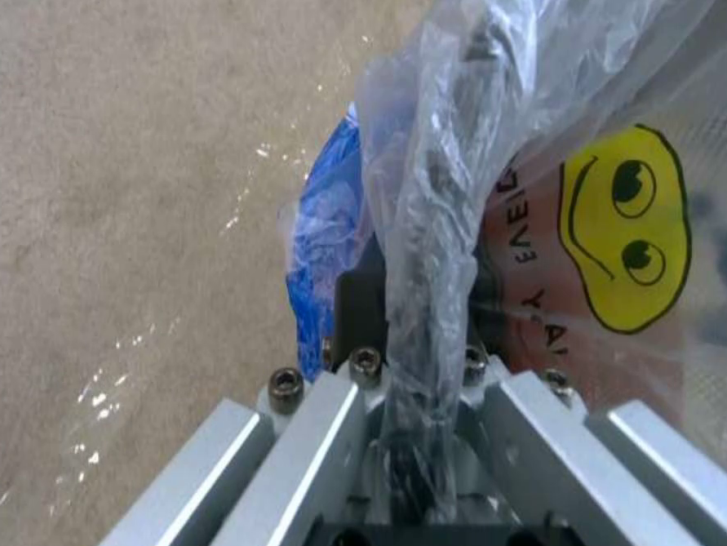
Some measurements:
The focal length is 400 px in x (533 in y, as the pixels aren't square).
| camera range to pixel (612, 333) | 20.4 centimeters |
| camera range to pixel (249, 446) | 7.7 centimeters |
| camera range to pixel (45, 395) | 32.6 centimeters |
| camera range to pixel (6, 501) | 29.9 centimeters |
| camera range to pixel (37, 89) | 40.1 centimeters |
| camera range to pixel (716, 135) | 15.5 centimeters |
